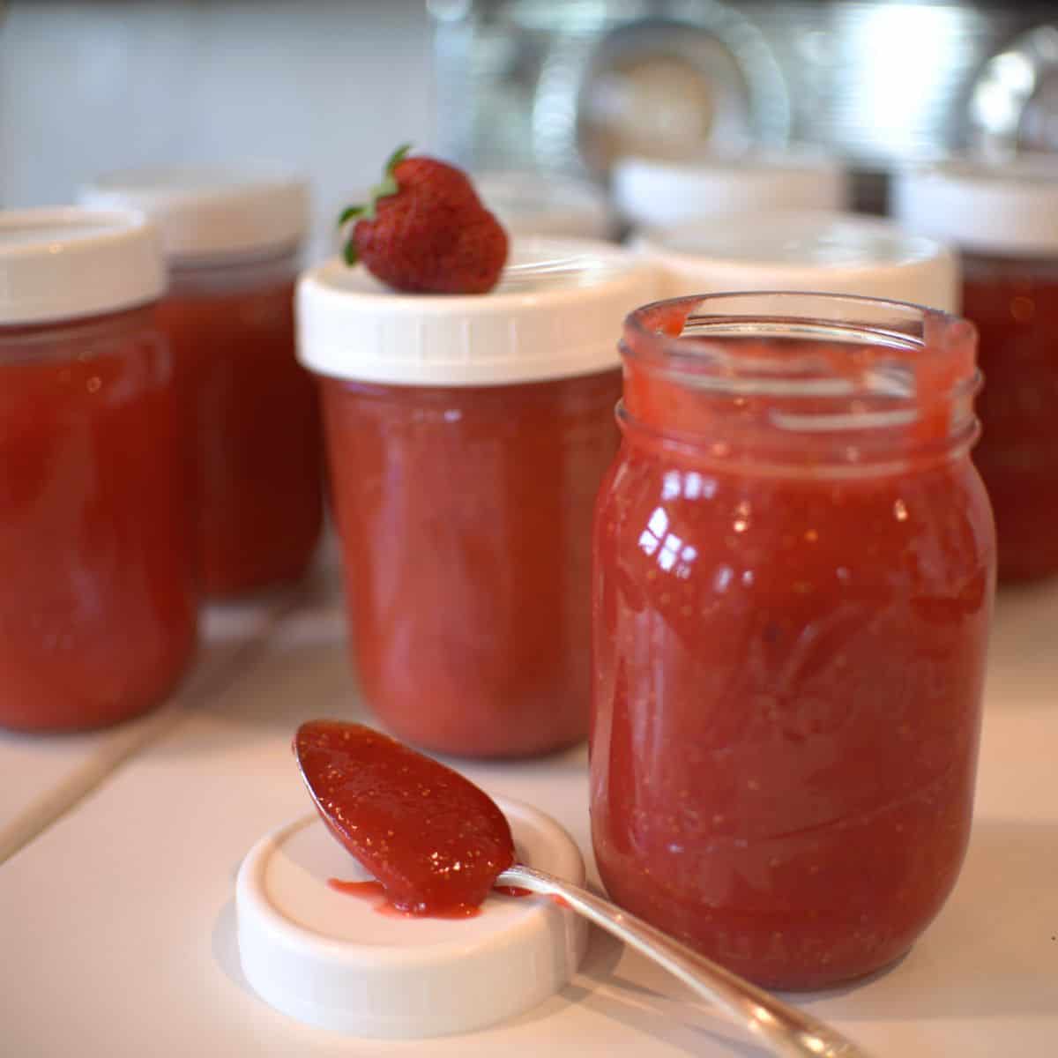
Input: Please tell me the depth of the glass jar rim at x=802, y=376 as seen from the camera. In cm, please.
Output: It's roughly 38.9 cm from the lens.
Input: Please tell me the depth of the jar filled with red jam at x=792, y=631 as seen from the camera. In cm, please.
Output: It's roughly 39.7 cm from the lens.
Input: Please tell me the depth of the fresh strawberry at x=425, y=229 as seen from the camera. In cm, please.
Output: It's roughly 49.1 cm from the lens.
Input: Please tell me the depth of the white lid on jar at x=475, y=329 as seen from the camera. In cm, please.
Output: It's roughly 48.1 cm from the lens.
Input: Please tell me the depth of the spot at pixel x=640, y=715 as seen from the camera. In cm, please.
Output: It's roughly 42.0 cm from the lens.
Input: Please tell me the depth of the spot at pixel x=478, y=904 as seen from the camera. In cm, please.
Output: It's roughly 43.0 cm from the lens.
